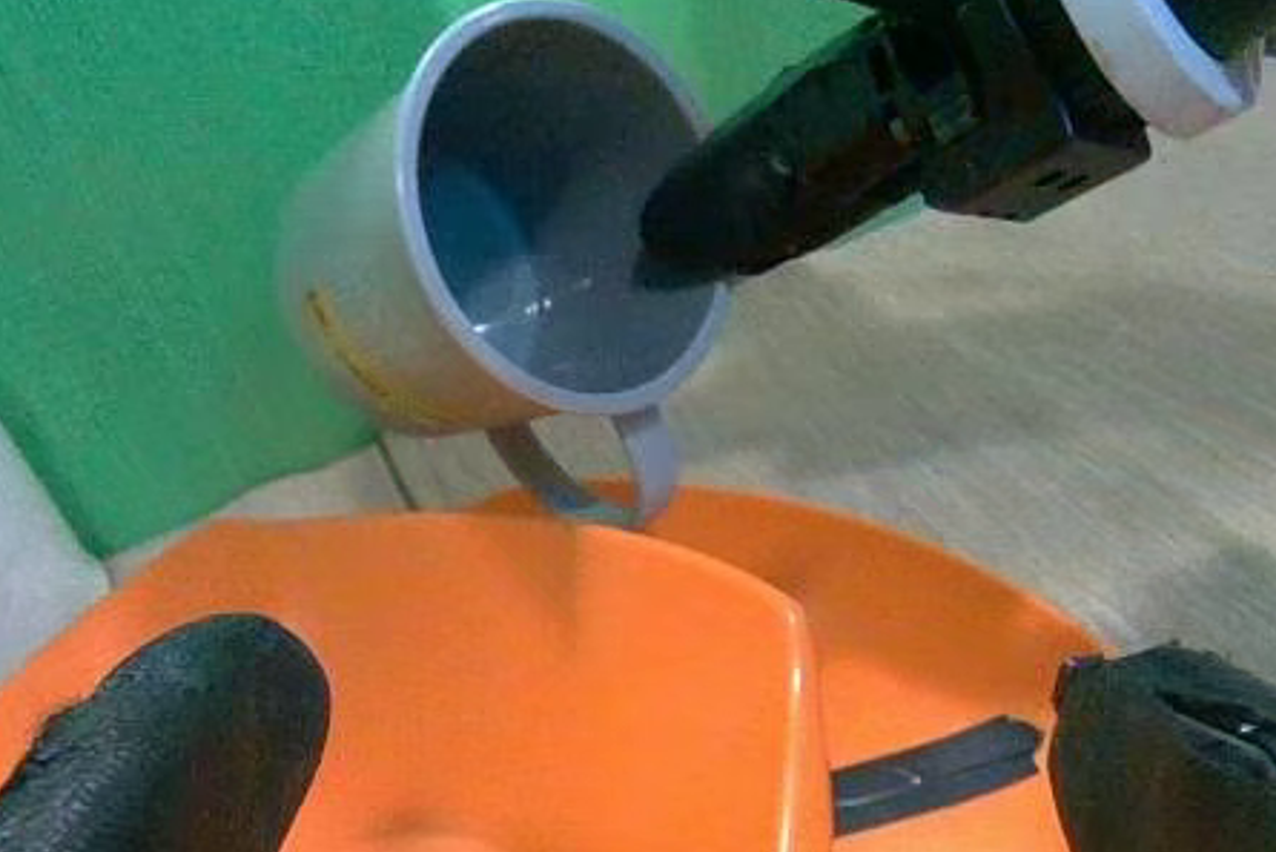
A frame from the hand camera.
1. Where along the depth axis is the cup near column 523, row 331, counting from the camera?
Roughly 283 millimeters
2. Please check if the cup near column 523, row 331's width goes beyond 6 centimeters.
Yes
